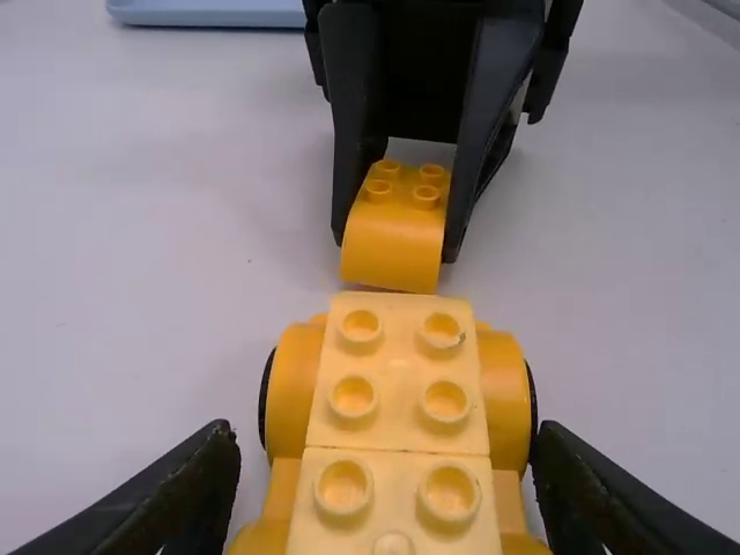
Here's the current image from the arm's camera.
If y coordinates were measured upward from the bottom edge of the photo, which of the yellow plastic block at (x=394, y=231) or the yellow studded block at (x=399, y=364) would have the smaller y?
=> The yellow studded block.
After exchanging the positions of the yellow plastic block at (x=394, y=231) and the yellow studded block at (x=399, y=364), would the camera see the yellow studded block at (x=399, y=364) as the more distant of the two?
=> Yes.
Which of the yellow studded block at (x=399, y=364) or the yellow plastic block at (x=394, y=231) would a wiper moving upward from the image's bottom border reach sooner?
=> The yellow studded block.
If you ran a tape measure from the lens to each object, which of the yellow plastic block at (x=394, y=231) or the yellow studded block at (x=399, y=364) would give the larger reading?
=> The yellow plastic block.
